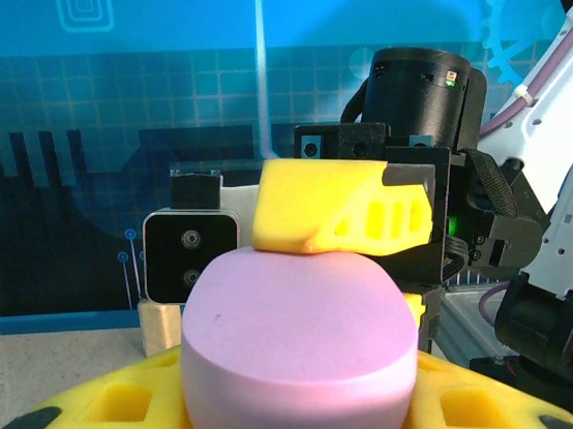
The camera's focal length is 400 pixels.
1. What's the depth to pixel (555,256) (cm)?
34.6 centimeters.
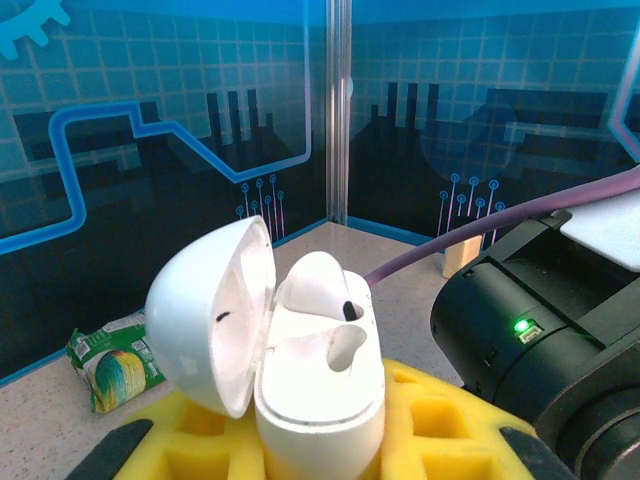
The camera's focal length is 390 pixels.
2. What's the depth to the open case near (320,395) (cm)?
5.5 centimeters.
